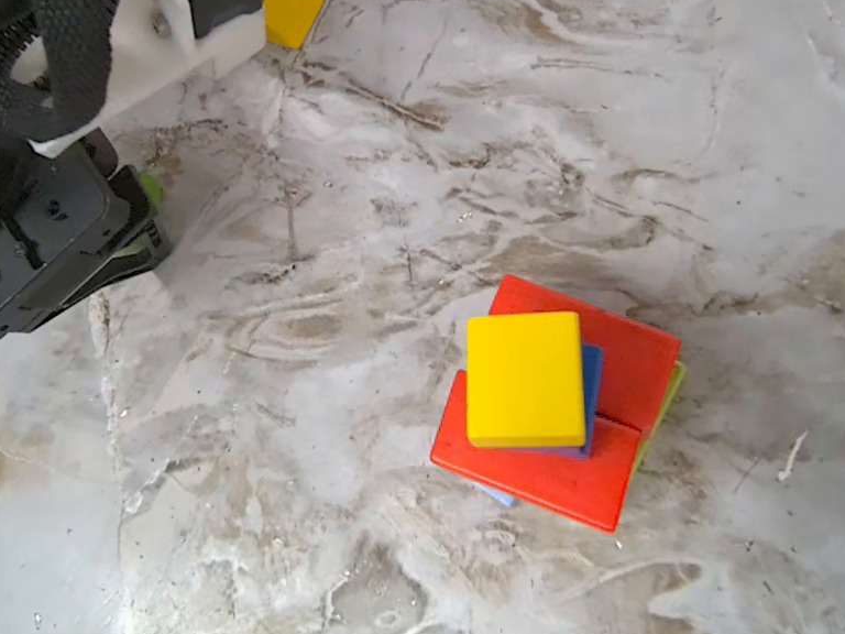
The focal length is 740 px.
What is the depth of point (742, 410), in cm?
25.9
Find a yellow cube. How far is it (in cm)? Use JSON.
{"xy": [527, 411], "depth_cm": 18.6}
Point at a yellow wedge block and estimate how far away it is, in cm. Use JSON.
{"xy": [293, 2], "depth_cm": 35.1}
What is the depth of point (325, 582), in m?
0.28
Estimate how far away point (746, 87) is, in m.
0.29
